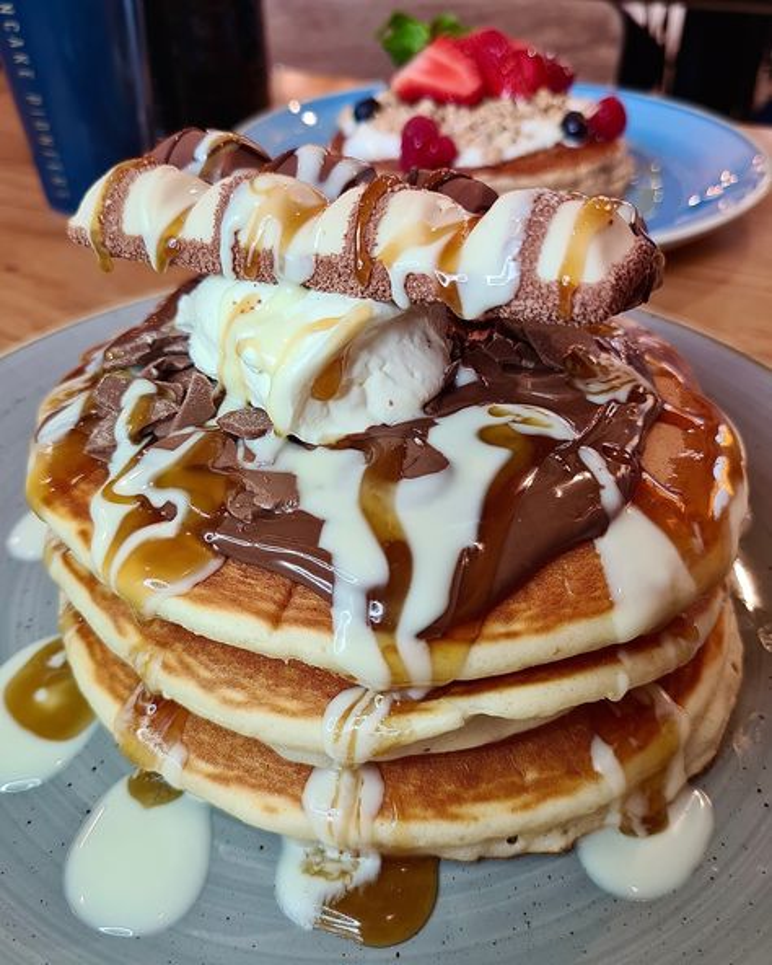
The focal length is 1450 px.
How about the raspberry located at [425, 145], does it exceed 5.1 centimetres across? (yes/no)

no

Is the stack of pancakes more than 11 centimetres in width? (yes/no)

yes

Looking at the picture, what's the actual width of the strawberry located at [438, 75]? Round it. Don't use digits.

four centimetres

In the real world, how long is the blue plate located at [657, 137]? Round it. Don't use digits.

twenty-two centimetres

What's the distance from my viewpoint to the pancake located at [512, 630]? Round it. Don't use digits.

thirty-two centimetres

